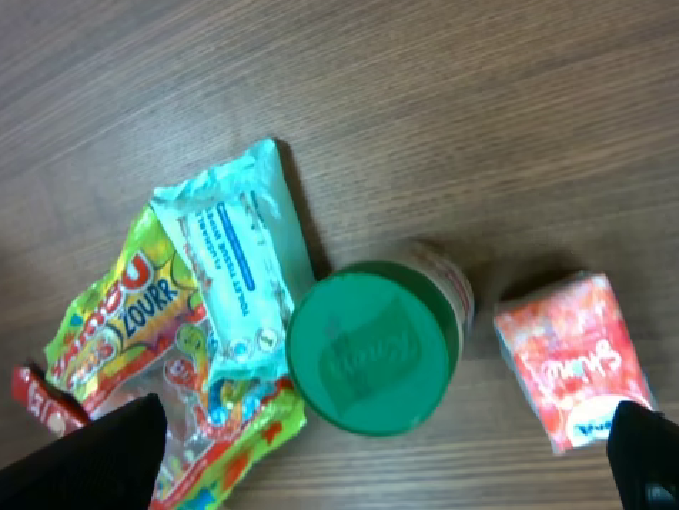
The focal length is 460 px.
end effector to the pale blue packet at (224, 212) axial - 155 mm.
sideways move to the pale blue packet at (224, 212) - Left by 85 mm.
the small can at (380, 325) camera depth - 171 mm.
the small can at (380, 325) left-right offset - Left by 3 mm.
